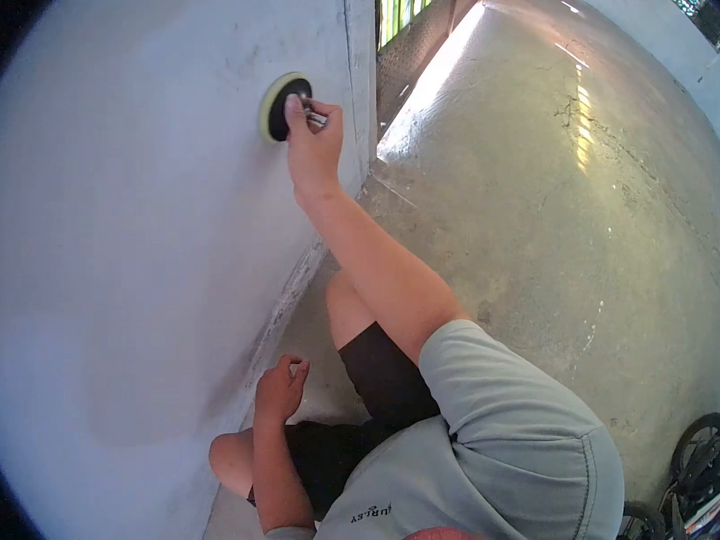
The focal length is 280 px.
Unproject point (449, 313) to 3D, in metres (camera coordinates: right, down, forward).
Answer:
(0.106, 0.052, 0.316)

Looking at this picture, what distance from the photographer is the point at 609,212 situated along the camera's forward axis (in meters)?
0.747

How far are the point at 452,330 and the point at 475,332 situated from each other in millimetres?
26

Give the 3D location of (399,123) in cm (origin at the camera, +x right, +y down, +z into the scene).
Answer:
(12.8, -51.1, 86.5)

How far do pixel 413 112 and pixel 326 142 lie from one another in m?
0.747

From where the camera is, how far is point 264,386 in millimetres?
421

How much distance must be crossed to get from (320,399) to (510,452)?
2.328 feet

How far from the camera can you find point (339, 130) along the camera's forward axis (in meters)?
0.305

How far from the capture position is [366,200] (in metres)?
0.830

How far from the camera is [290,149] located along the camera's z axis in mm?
284

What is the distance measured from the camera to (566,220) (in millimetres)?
774

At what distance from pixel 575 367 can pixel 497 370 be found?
0.816 metres

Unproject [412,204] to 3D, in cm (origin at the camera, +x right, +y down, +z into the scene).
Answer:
(15.8, -19.9, 82.0)

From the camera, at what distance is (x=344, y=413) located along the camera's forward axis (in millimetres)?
708

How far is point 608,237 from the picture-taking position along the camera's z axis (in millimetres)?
739

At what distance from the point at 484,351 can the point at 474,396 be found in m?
0.056

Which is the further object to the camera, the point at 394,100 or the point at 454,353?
the point at 394,100

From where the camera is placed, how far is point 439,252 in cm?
79.7

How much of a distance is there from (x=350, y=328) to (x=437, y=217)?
1.783 ft
